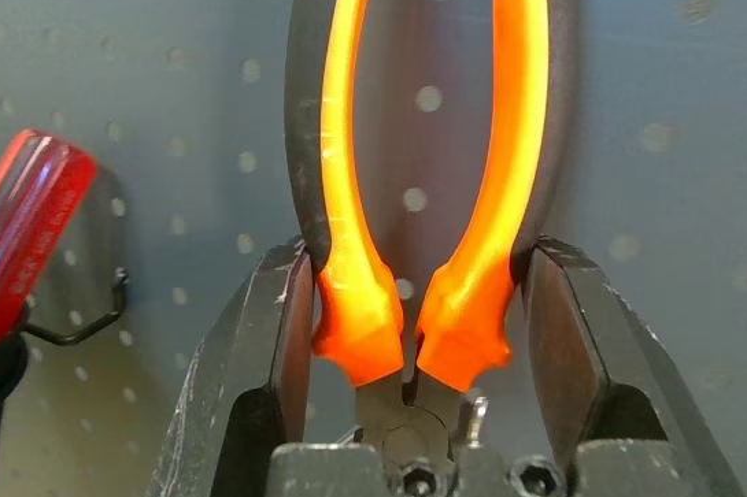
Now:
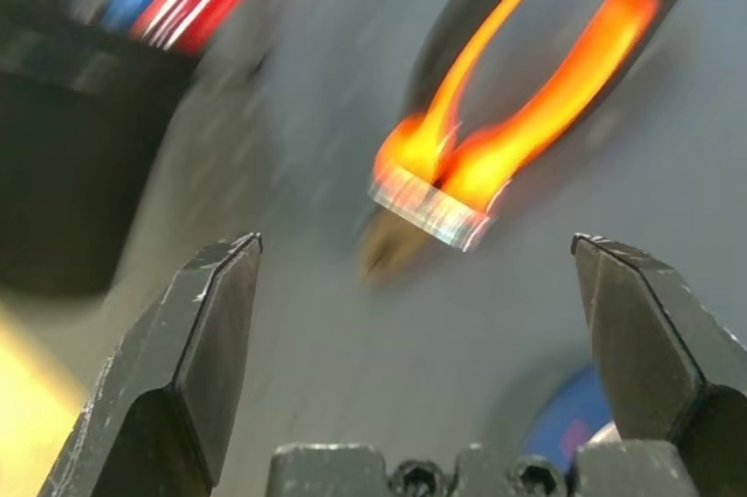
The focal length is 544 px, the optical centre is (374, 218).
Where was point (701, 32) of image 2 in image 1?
[729, 184]
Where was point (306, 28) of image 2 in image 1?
[175, 226]
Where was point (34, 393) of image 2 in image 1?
out of view
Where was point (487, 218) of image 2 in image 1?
hidden
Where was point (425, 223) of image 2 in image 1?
out of view
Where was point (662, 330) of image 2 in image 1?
on the gripper
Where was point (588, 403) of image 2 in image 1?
out of view
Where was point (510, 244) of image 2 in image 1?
hidden
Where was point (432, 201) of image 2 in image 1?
hidden
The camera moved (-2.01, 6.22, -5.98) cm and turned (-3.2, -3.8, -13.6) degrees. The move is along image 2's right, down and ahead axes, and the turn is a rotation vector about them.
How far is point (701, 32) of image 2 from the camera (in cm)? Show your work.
In image 1: (729, 184)
Lens distortion: small
Corrected for the turn = (729, 184) rotated by (3.2, 3.8, 13.6) degrees = (784, 244)
Shift in y = 244 - 32 = 212 px
Pixels from centre = 244 - 218 = 26 px
Depth = (focal length * move down - pixels from centre * move ahead) / shift = (544 * 6.22 - 26 * (-5.98)) / 212 = (3383.68 - (-155.48)) / 212 = 3539.16 / 212 = 16.7 cm
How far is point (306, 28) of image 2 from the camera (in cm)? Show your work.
In image 1: (175, 226)
Lens distortion: small
Corrected for the turn = (175, 226) rotated by (3.2, 3.8, 13.6) degrees = (221, 154)
Shift in y = 154 - 28 = 126 px
Pixels from centre = 154 - 218 = -64 px
Depth = (focal length * move down - pixels from centre * move ahead) / shift = (544 * 6.22 - (-64) * (-5.98)) / 126 = (3383.68 - 382.72) / 126 = 3000.96 / 126 = 23.8 cm
